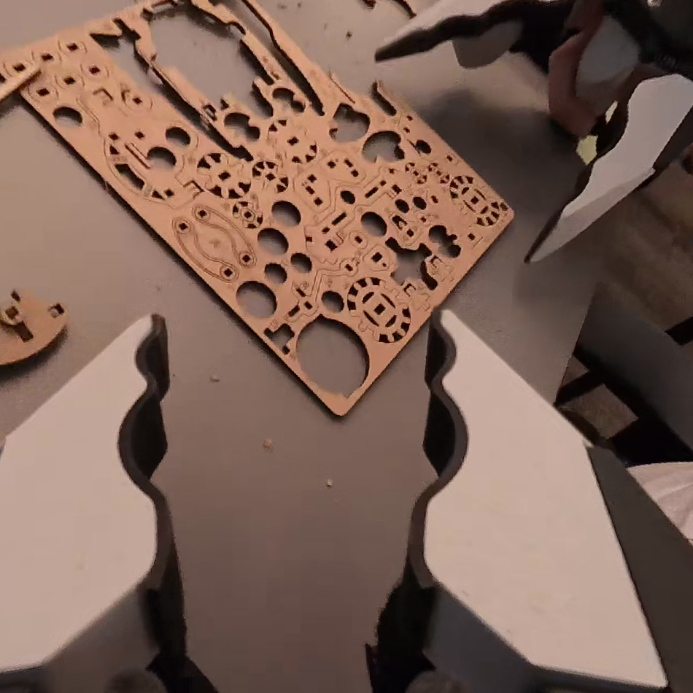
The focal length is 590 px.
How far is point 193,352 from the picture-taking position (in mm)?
199

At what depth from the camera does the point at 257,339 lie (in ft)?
0.704

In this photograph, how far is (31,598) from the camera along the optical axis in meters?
0.065

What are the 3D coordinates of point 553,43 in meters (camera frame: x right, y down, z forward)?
(0.128, -0.190, 0.390)

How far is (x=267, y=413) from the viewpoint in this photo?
20.4 centimetres

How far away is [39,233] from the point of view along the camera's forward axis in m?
0.190

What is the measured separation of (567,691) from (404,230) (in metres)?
0.227

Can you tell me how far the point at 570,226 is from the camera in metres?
0.280

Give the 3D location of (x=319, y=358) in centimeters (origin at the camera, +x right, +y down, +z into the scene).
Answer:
(-1.2, 0.5, 22.4)

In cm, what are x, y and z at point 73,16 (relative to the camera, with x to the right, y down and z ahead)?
(-11.2, -13.3, 23.4)

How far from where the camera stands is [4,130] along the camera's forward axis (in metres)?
0.199

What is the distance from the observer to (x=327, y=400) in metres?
0.214

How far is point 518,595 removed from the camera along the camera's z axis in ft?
0.229
